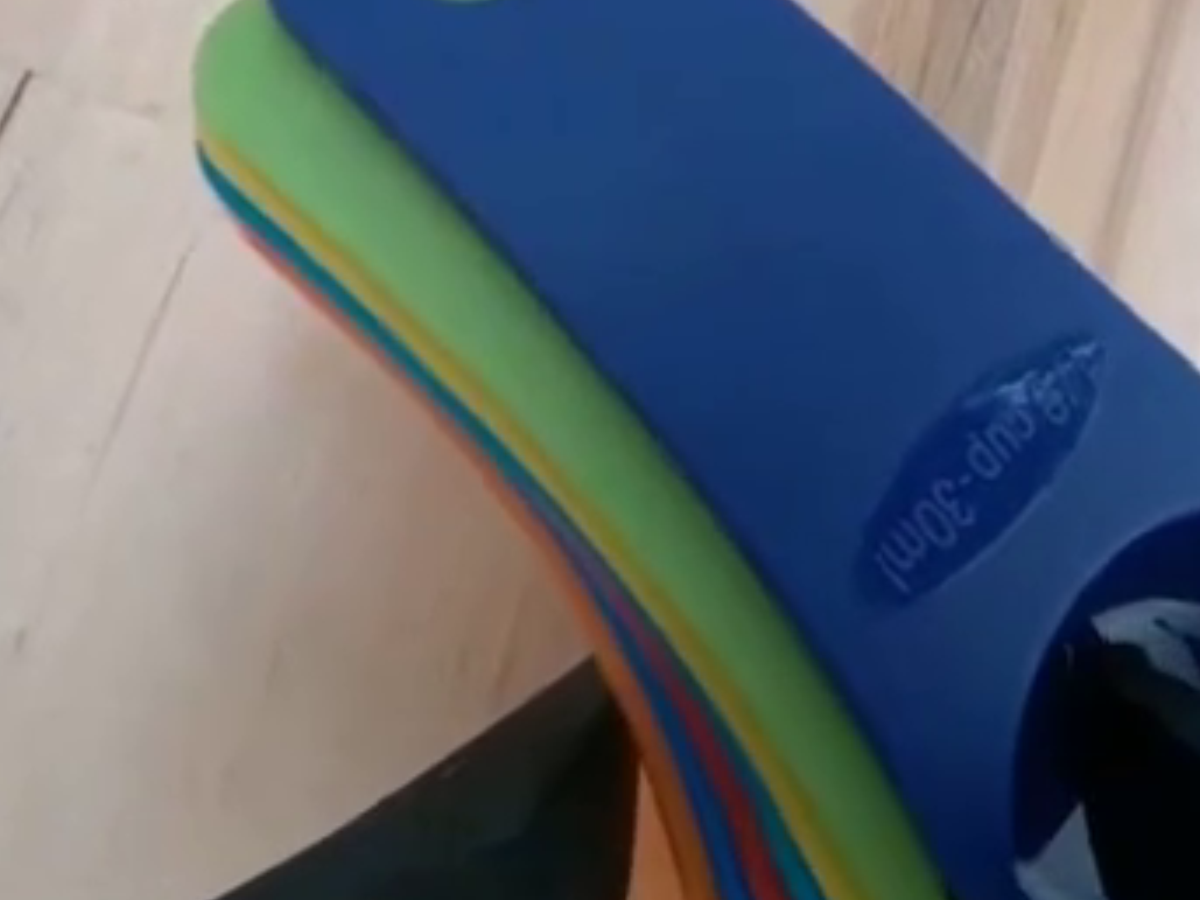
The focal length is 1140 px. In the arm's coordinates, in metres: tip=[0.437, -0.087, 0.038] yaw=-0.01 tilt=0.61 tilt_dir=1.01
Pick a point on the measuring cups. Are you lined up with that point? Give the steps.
Measuring cups: pixel (806, 492)
Spot straight below the gripper: (864, 687)
Offset right in the image ≈ -0.019 m
Offset up in the image ≈ 0.013 m
Image right, in the arm's axes = (cos(yaw), sin(yaw)) = (cos(-0.01), sin(-0.01)) = (1.000, -0.010)
Image up, in the arm's axes = (-sin(yaw), cos(yaw)) = (0.010, 1.000)
Move = offset right × image right + offset up × image up = -0.019 × (1.000, -0.010) + 0.013 × (0.010, 1.000) = (-0.019, 0.013) m
New position = tip + move = (0.437, -0.087) + (-0.019, 0.013) = (0.418, -0.074) m
Length of the move = √((-0.019)² + 0.013²) = 0.023 m
Lined up (within 0.02 m)? 0.023 ≥ 0.02, so no
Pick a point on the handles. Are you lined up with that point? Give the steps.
Handles: pixel (565, 103)
Spot straight below the gripper: (864, 687)
Offset right in the image ≈ -0.035 m
Offset up in the image ≈ 0.039 m
Image right, in the arm's axes = (cos(yaw), sin(yaw)) = (cos(-0.01), sin(-0.01)) = (1.000, -0.010)
Image up, in the arm's axes = (-sin(yaw), cos(yaw)) = (0.010, 1.000)
Move = offset right × image right + offset up × image up = -0.035 × (1.000, -0.010) + 0.039 × (0.010, 1.000) = (-0.035, 0.039) m
New position = tip + move = (0.437, -0.087) + (-0.035, 0.039) = (0.402, -0.048) m
Length of the move = √((-0.035)² + 0.039²) = 0.052 m
Lined up (within 0.02 m)? 0.052 ≥ 0.02, so no
